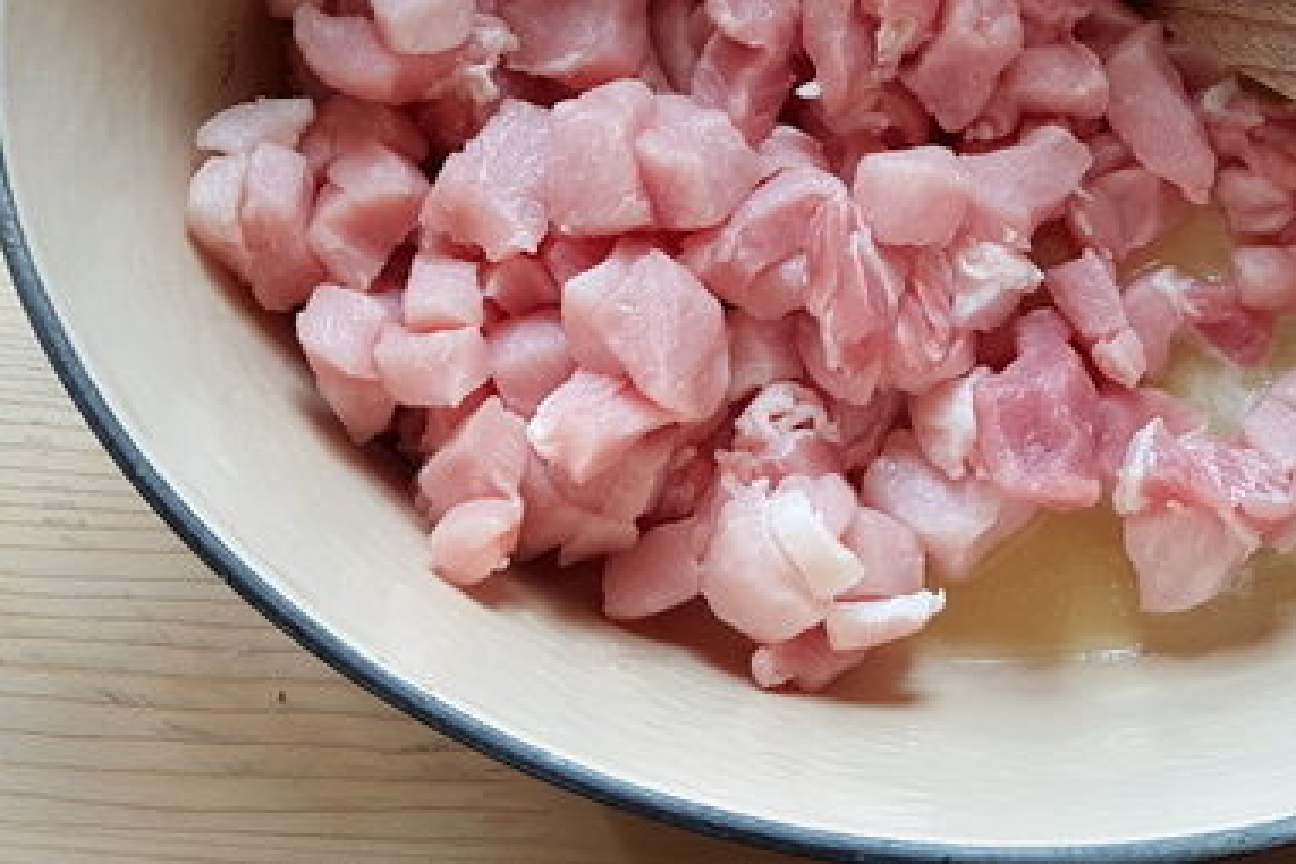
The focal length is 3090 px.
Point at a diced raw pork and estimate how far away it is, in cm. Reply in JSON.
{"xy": [1158, 113], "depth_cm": 50.7}
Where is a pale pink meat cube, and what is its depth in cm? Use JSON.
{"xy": [838, 18], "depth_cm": 49.2}
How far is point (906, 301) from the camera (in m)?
0.48
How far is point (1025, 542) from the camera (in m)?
0.50
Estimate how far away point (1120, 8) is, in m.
0.52
